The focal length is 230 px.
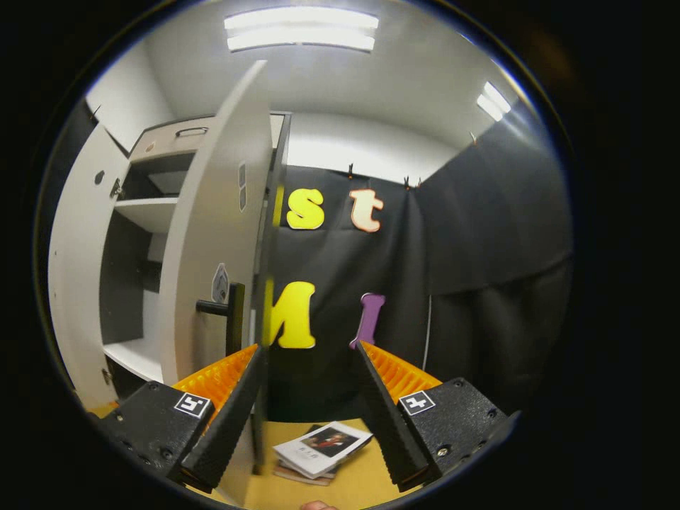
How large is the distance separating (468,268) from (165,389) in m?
1.08

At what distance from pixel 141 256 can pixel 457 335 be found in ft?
4.53

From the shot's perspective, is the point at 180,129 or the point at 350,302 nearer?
the point at 180,129

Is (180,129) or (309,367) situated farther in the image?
(309,367)

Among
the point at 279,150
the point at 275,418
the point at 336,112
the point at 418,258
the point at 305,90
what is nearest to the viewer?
the point at 279,150

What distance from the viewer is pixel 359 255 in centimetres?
101.4

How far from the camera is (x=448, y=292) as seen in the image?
3.250 feet

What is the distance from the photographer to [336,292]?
3.075ft

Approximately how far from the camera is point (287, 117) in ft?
1.48

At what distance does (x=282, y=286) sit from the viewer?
0.87 m

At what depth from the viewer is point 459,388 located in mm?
72

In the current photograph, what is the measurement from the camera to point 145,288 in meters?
0.59

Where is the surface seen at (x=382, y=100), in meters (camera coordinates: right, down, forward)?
(0.570, -1.915, 1.874)

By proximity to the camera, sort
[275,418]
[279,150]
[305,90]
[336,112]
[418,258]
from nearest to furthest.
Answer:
[279,150], [275,418], [418,258], [305,90], [336,112]

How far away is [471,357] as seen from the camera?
77.7 cm

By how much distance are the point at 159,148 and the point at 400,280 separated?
1.16m

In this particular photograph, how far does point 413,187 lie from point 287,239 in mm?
904

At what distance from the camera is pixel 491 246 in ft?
2.59

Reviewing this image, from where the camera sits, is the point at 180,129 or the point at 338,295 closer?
the point at 180,129

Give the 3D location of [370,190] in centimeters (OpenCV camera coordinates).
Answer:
(17.6, -39.2, 117.2)

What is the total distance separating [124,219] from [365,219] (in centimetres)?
102.8

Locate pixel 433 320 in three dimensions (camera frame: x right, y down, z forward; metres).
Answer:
(0.491, 0.371, 1.042)

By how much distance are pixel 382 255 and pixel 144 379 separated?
1.07 metres
